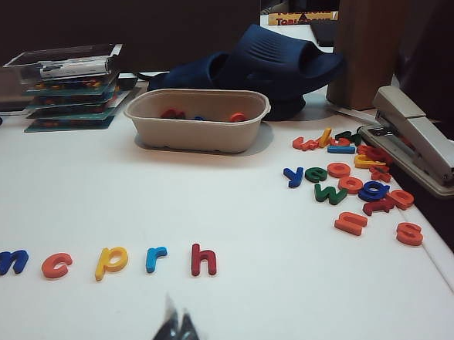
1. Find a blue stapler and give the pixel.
not in this picture
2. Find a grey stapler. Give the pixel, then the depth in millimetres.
<415, 140>, 373 millimetres
